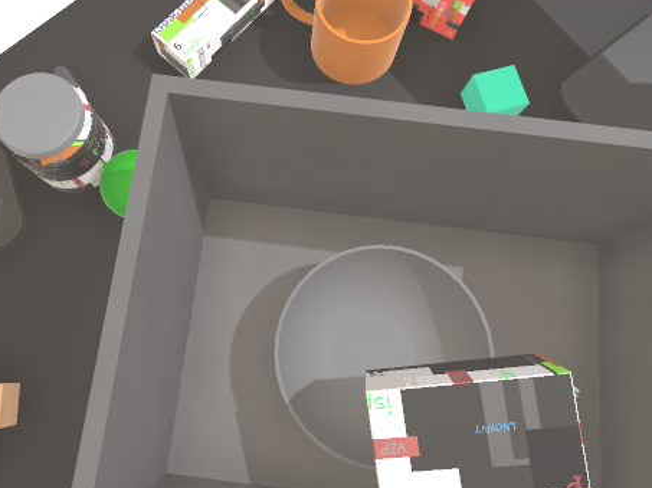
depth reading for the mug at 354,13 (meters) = 0.578
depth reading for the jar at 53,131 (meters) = 0.426
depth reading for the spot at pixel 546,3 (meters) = 0.602
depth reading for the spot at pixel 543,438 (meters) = 0.370
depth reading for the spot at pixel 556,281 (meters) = 0.541
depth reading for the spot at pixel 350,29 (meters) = 0.574
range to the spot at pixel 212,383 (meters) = 0.497
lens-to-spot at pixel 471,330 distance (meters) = 0.486
